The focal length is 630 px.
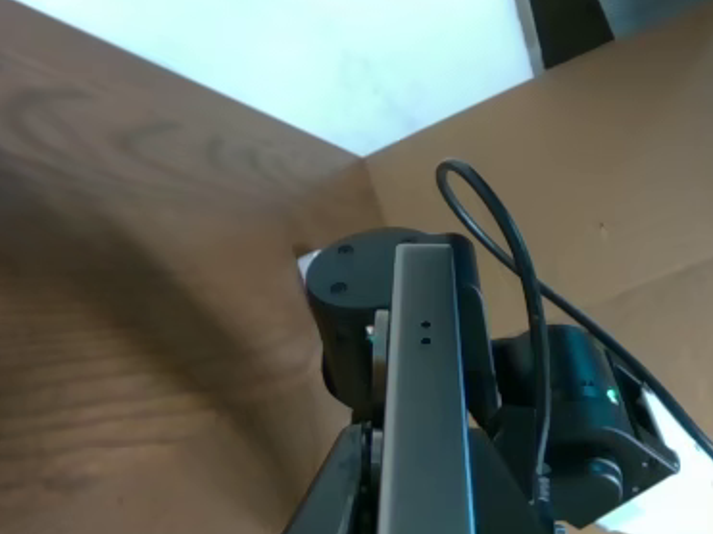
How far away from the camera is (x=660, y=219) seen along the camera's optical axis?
3.214 ft

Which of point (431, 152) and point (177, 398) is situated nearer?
point (177, 398)

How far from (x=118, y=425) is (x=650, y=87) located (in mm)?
951

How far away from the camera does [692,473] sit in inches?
10.88

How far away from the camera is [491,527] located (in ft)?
0.212

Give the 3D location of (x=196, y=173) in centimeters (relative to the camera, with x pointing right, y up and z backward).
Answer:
(-15.6, 9.3, -64.1)

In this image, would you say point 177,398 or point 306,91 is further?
point 306,91

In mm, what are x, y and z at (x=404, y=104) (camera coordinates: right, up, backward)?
(81, 268, -1017)

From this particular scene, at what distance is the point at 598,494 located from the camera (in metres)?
0.251

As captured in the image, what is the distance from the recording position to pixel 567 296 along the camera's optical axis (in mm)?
1047

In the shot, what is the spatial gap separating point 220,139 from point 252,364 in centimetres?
26.5

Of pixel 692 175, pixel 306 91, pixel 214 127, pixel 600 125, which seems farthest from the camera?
pixel 600 125

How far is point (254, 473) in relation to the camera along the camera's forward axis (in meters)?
0.544

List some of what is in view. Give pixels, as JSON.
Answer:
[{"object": "phone", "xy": [427, 396]}]

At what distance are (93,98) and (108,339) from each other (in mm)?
212

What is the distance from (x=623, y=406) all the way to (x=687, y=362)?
2.651 feet

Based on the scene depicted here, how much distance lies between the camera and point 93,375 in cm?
43.1

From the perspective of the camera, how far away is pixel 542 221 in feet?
3.503
